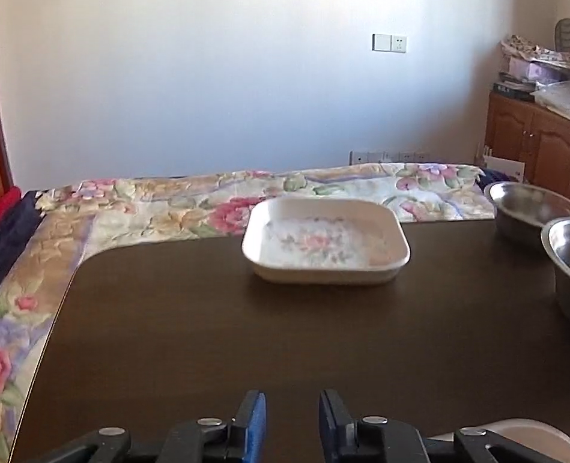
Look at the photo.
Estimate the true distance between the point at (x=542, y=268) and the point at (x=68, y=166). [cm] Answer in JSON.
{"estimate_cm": 211}
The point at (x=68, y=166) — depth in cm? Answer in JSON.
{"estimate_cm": 201}
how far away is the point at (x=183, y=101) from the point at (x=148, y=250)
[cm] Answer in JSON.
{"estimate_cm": 169}
